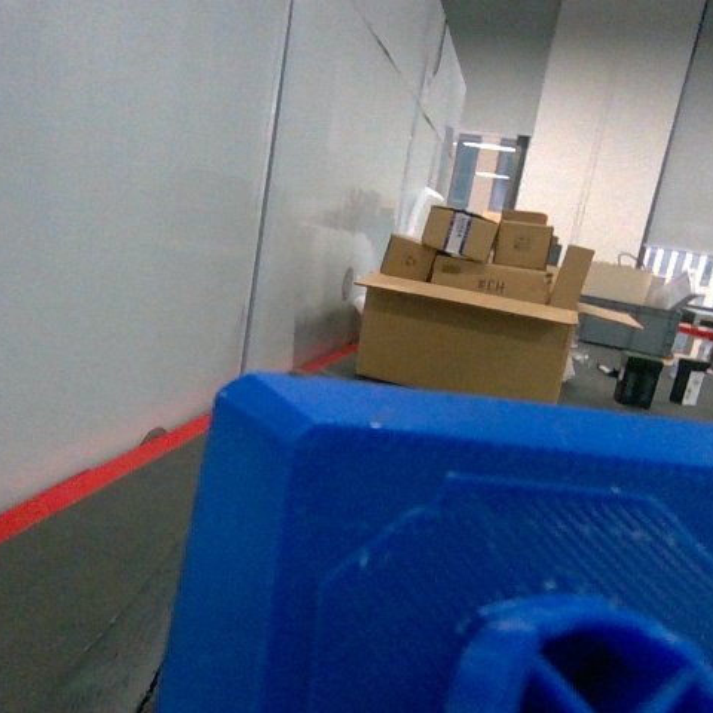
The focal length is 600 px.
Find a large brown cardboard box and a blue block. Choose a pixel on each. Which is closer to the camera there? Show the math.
Large brown cardboard box: at (514, 282), depth ≈ 137.7 cm
Blue block: at (315, 461), depth ≈ 6.8 cm
Comparison: 6.8 < 137.7
Answer: blue block
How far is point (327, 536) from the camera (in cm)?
6.9
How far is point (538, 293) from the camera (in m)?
1.36
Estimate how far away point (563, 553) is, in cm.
7.3
